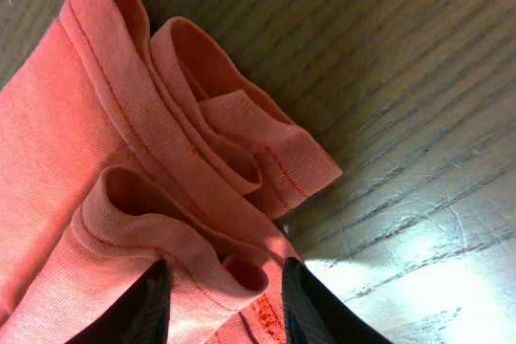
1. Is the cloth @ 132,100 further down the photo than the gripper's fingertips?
no
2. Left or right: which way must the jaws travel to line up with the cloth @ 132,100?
left
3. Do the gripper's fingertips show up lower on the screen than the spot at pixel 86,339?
no
